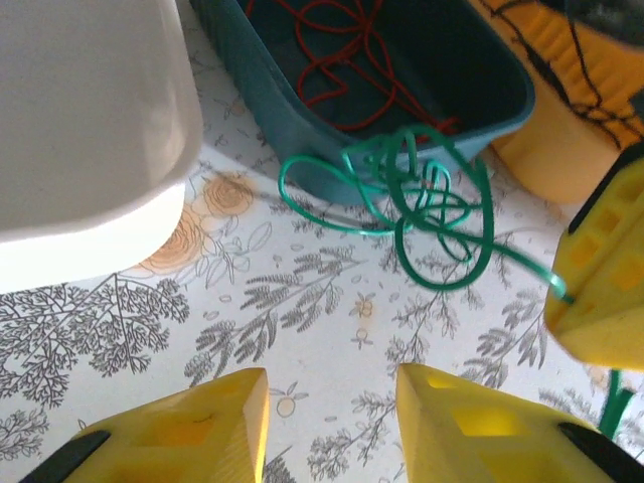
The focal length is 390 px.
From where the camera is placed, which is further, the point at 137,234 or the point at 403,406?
the point at 137,234

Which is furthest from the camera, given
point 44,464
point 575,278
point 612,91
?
point 612,91

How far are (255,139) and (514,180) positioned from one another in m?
0.191

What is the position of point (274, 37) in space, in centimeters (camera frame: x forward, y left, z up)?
(28.6, 3.8, 15.0)

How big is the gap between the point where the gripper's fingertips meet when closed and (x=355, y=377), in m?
0.103

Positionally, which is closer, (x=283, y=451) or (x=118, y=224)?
(x=118, y=224)

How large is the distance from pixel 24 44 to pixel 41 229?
0.176 m

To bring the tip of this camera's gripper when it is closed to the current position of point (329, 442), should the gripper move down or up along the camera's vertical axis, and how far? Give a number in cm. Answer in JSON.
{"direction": "down", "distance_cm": 5.5}

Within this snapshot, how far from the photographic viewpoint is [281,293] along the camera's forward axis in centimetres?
20.0

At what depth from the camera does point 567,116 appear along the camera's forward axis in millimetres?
229

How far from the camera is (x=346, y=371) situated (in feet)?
0.626

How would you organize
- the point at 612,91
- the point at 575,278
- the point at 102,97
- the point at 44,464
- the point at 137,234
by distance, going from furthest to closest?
the point at 612,91, the point at 102,97, the point at 137,234, the point at 575,278, the point at 44,464

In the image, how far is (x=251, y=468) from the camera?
3.00 inches

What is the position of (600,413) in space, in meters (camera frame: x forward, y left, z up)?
(0.217, -0.154, -0.096)

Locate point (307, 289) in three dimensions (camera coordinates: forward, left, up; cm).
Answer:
(20.5, 0.9, -2.5)

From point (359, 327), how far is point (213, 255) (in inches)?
3.30

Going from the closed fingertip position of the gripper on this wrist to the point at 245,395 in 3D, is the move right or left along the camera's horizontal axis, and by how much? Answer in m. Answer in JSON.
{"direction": "left", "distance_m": 0.017}

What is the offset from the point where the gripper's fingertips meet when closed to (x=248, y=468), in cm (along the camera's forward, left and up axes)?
(-2.0, 1.6, -0.8)

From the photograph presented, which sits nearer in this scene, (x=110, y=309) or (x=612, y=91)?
(x=110, y=309)

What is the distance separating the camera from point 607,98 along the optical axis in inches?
13.30

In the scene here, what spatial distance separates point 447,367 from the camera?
0.675 ft

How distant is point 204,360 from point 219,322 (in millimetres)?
19

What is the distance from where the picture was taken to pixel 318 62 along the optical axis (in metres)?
0.281

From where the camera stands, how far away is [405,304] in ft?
0.711

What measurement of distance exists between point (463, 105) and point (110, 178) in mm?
230

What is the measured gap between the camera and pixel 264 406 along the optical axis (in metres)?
0.089
